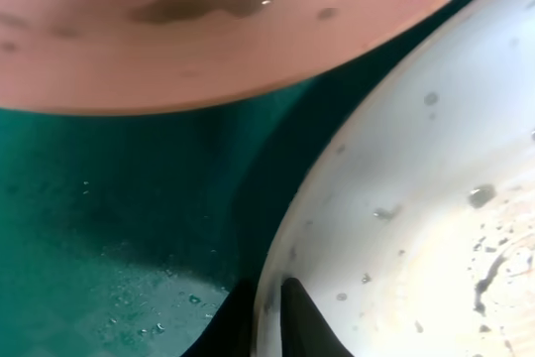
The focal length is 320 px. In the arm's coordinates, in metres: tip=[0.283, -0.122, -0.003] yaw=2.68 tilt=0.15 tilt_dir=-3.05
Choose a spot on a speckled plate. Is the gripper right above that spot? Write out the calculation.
Speckled plate: at (427, 244)
Where the gripper would land: (265, 290)
Error right in the picture ≈ 0.051 m
Error up in the picture ≈ 0.011 m
Picture right, in the arm's axes = (cos(yaw), sin(yaw)) = (cos(2.68), sin(2.68)) = (-0.895, 0.445)
Picture up, in the arm's axes = (-sin(yaw), cos(yaw)) = (-0.445, -0.895)
Move = error right * picture right + error up * picture up = 0.051 * (-0.895, 0.445) + 0.011 * (-0.445, -0.895) = (-0.051, 0.013) m
Target = tip + move = (0.283, -0.122) + (-0.051, 0.013) = (0.232, -0.109) m
Length of the move = sqrt((-0.051)^2 + 0.013^2) = 0.053 m
Lined up (within 0.02 m)? 0.053 >= 0.02, so no
